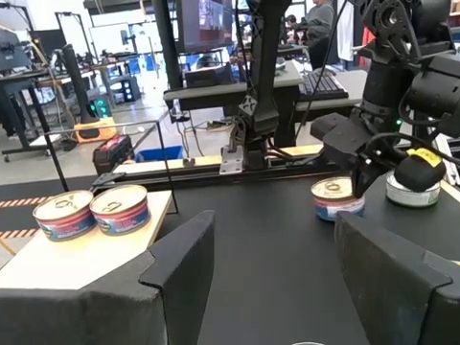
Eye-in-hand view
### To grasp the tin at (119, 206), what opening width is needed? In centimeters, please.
Roughly 7.4 centimeters.

